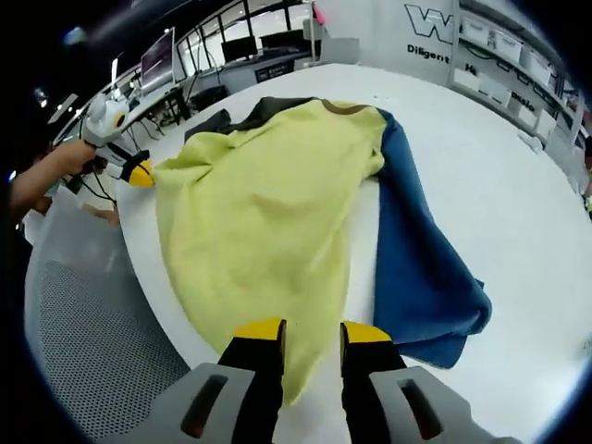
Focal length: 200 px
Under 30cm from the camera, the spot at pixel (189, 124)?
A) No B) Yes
A)
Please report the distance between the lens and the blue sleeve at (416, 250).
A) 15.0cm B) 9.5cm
A)
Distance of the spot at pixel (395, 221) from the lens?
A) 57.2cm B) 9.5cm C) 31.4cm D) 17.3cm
D)
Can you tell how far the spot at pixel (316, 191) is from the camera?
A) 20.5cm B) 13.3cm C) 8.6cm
A)
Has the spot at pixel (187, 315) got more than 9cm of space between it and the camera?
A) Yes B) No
A)
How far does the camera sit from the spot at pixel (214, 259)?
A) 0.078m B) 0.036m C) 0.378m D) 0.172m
D)
